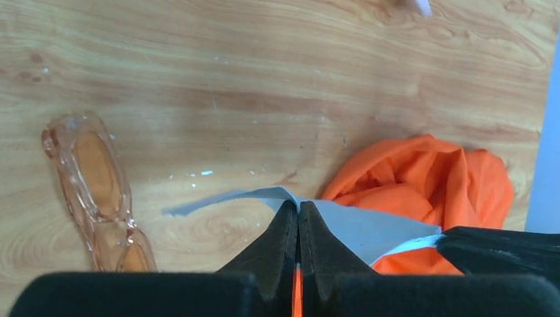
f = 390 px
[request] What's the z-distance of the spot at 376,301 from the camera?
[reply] 32 millimeters
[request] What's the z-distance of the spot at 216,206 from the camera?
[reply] 299 millimeters
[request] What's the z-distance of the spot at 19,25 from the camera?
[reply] 215 millimeters
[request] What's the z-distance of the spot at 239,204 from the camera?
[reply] 310 millimeters
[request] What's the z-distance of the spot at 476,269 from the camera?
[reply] 164 millimeters
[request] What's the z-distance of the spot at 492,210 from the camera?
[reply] 486 millimeters
